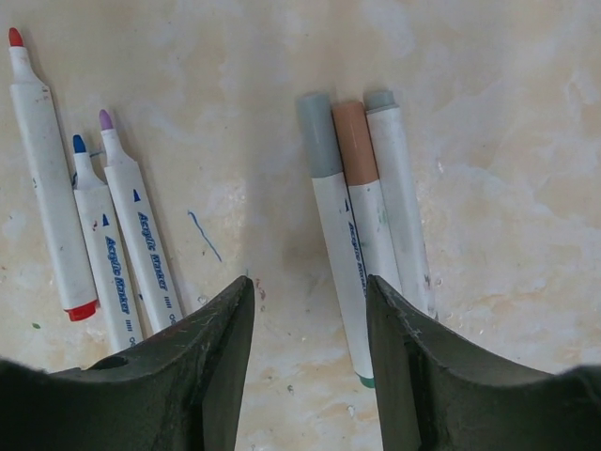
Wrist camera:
Estimate the distance from the camera to the surface at column 349, row 328. Tell me briefly.
=> 17.3 cm, roughly.
Check which of the surface at column 306, row 31 and the surface at column 70, row 334 is farther from the camera. Tell me briefly.
=> The surface at column 70, row 334, I'd say.
Find out if the surface at column 572, row 93 is farther than 6.4 cm from the camera
(yes/no)
=> yes
How far is the surface at column 33, row 332 from where the picture was taken? Tell me briefly.
=> Approximately 18.1 cm.
